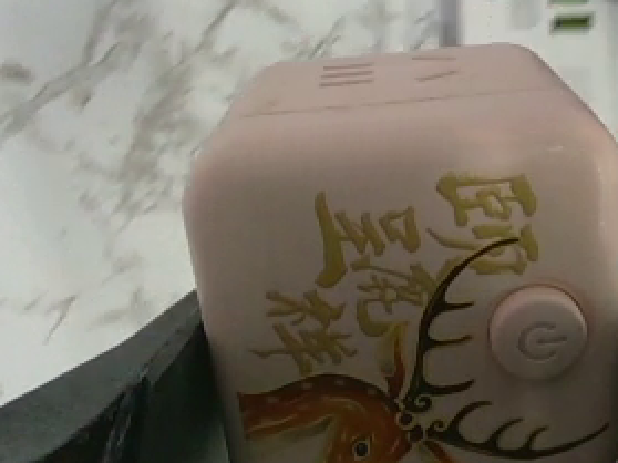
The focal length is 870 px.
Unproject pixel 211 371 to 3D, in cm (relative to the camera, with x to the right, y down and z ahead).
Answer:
(-1.3, 1.9, 12.4)

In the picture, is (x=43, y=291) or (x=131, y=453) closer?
(x=131, y=453)

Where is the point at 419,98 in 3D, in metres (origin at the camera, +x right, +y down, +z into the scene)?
(0.015, -0.018, 0.116)

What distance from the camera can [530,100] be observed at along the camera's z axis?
0.365 ft

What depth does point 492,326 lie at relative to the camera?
11.1 cm

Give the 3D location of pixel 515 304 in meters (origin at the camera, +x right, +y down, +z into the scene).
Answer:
(0.026, 0.009, 0.109)

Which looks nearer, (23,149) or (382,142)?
(382,142)

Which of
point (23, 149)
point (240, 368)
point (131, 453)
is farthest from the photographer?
point (23, 149)

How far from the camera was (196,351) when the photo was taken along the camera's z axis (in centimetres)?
11.8

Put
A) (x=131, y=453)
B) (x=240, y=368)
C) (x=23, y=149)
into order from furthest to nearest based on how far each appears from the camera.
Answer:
1. (x=23, y=149)
2. (x=240, y=368)
3. (x=131, y=453)

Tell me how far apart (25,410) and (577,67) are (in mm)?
265

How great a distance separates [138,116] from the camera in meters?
0.27

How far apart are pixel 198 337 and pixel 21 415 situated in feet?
0.10

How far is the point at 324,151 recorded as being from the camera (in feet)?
0.35

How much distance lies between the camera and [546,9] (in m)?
0.30

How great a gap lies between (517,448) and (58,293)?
0.598 feet

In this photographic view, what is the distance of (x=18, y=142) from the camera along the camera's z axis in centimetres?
26.1

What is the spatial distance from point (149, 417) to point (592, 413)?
0.190 feet

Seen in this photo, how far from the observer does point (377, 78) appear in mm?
130

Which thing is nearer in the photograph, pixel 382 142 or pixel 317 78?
pixel 382 142

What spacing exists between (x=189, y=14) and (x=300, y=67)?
14.1 cm

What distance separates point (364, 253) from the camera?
109 mm
